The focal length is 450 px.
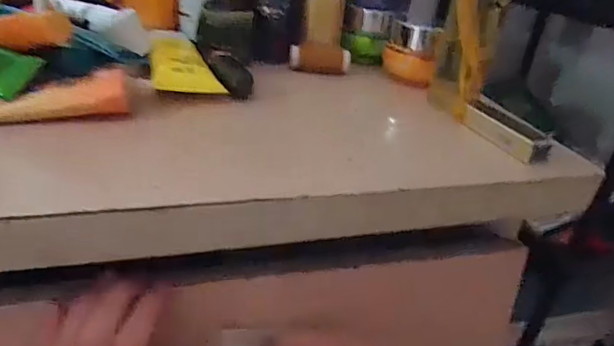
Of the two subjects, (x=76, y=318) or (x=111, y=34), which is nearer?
(x=76, y=318)

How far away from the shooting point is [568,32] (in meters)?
0.689

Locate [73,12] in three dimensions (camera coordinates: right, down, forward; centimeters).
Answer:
(-19.5, -13.4, 37.9)

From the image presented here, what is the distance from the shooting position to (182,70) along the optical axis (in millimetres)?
334

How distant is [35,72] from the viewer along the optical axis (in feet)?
0.916

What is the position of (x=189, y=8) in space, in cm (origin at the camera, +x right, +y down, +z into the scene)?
(-11.0, -15.4, 42.6)

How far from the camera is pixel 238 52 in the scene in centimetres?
42.1

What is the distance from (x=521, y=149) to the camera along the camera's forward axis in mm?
307

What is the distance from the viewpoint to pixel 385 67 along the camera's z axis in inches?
17.11

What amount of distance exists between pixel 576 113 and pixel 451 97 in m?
0.431

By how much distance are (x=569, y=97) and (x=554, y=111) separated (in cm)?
3.1

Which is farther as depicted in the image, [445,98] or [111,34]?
[445,98]

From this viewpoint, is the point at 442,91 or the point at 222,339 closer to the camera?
the point at 222,339

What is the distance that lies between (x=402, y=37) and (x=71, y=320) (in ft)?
1.126

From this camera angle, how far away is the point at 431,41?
1.330 feet

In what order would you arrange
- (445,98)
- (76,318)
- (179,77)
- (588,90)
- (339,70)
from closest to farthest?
(76,318), (179,77), (445,98), (339,70), (588,90)

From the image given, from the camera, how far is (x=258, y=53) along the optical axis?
42.8 centimetres

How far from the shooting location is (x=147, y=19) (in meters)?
0.432

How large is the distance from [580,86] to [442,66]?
430 millimetres

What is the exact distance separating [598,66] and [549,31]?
9.8 centimetres

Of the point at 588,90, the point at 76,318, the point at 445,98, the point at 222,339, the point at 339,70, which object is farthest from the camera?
the point at 588,90

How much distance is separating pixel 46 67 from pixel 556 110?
0.717m

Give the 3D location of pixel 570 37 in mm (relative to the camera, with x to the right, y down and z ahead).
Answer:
(400, -206, 688)
